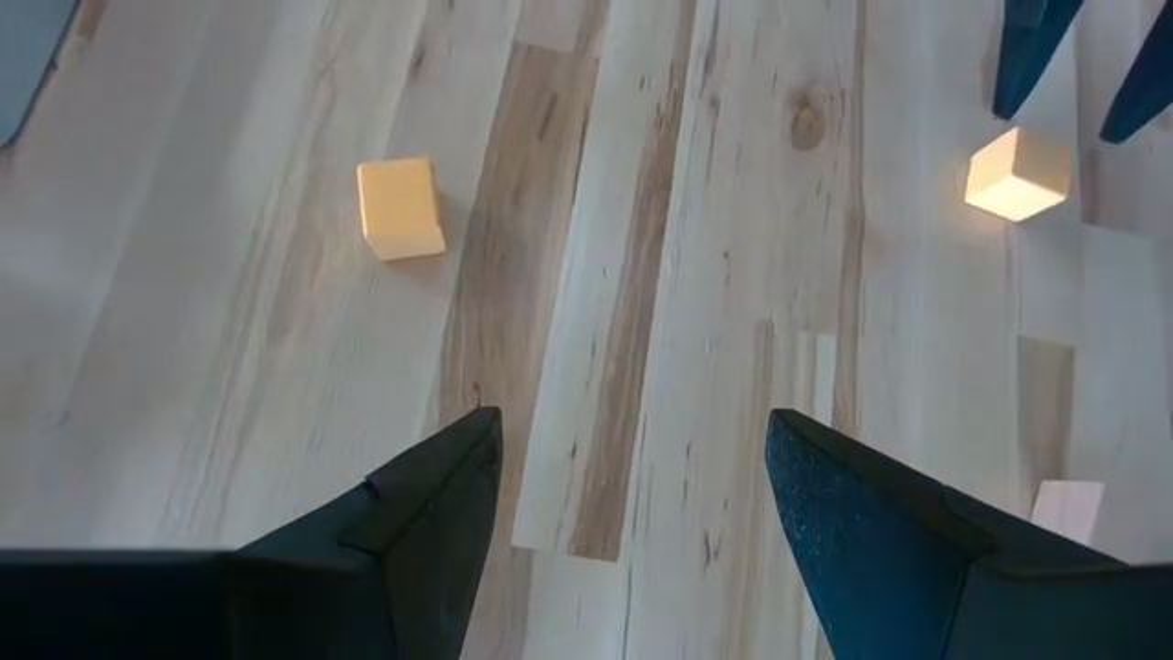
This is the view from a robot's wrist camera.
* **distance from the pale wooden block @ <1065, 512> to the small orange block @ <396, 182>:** 30.9 cm
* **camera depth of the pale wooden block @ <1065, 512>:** 24.9 cm
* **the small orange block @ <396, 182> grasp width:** 2.8 cm
